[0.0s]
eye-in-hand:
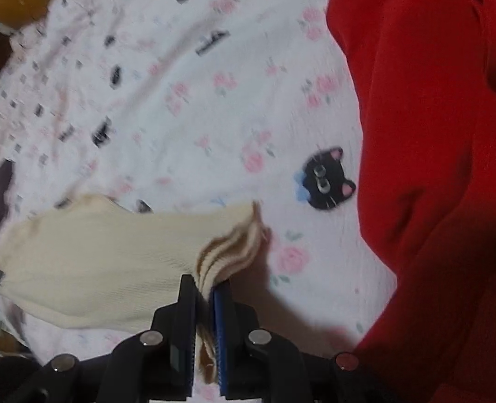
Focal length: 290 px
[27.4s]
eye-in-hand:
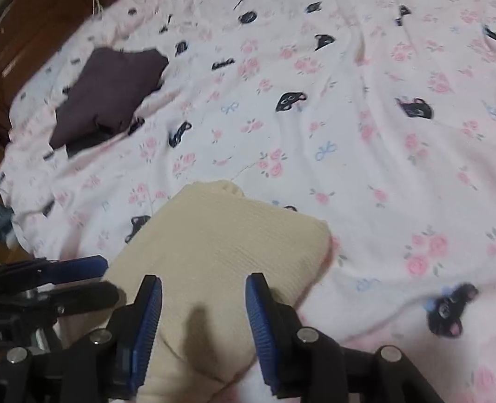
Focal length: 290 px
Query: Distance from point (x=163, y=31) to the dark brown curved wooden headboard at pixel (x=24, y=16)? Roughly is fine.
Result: 899 millimetres
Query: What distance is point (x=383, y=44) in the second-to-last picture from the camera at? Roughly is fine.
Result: 93 millimetres
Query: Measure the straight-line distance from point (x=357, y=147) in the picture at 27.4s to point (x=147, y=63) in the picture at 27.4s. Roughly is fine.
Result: 377 millimetres
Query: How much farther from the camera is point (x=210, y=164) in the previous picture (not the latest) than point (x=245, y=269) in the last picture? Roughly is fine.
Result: 39 millimetres
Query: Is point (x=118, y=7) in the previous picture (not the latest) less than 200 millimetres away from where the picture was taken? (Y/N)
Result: N
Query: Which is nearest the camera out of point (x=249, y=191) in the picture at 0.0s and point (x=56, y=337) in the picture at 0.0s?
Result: point (x=249, y=191) in the picture at 0.0s
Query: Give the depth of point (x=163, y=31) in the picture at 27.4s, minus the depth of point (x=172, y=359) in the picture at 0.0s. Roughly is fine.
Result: 508 millimetres
